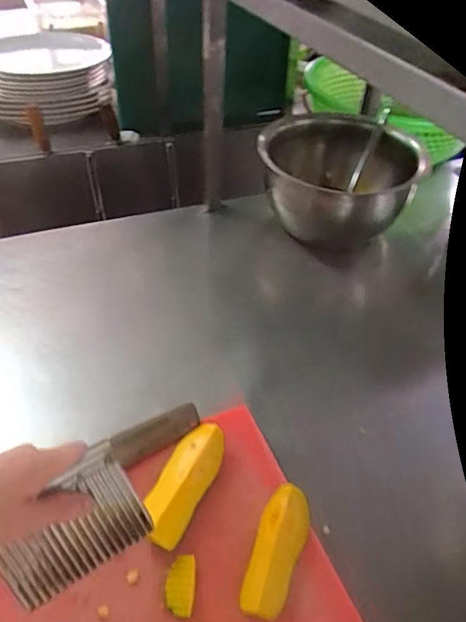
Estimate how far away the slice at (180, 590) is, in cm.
47.2
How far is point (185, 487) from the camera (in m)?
0.52
